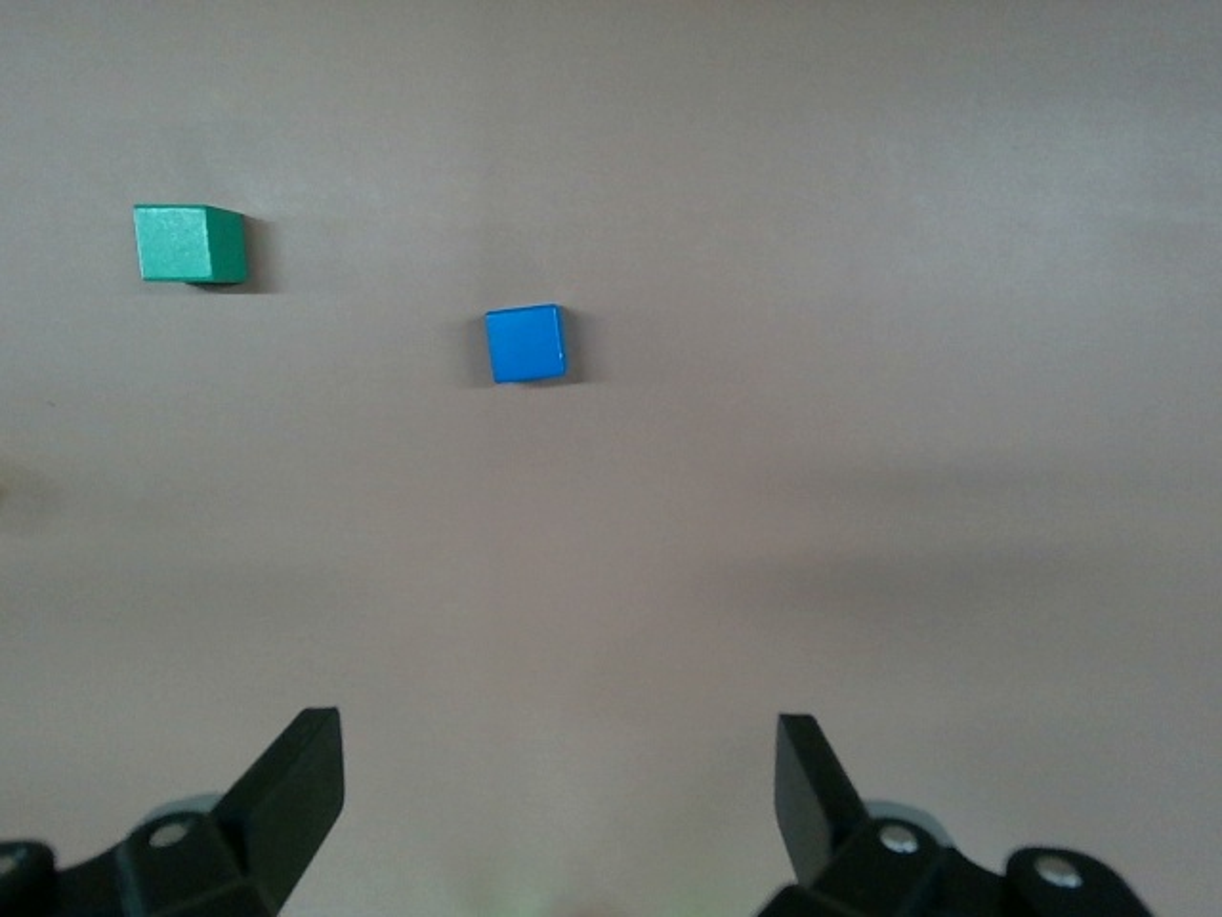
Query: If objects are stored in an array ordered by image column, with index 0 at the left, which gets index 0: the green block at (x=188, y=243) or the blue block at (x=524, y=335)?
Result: the green block
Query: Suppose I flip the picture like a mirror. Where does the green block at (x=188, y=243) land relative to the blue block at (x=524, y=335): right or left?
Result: right
